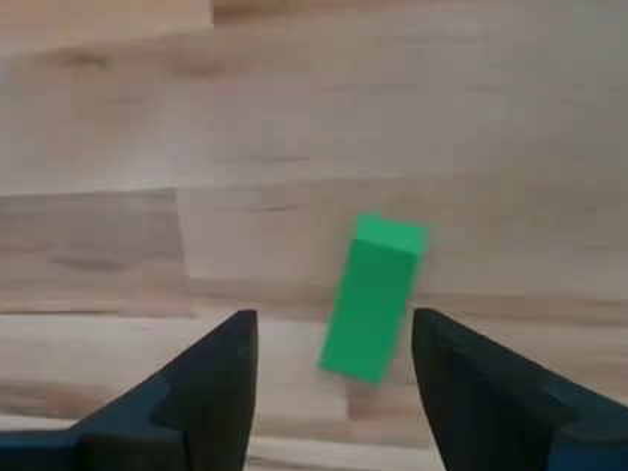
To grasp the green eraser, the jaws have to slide right.
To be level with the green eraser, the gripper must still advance 1.2 inches.
